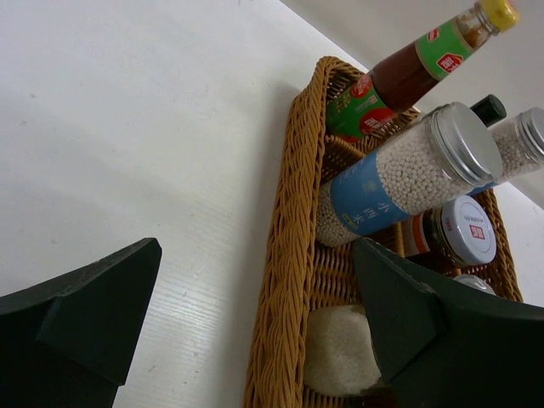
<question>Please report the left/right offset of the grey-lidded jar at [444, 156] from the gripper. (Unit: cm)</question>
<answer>11.6 to the right</answer>
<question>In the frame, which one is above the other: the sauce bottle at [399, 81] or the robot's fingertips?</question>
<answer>The sauce bottle at [399, 81].</answer>
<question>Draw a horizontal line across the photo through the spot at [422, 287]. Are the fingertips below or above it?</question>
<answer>Above.</answer>
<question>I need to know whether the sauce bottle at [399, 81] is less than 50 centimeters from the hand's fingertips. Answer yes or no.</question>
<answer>Yes.</answer>
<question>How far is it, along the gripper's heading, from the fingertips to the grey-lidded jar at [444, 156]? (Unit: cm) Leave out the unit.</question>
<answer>7.2</answer>
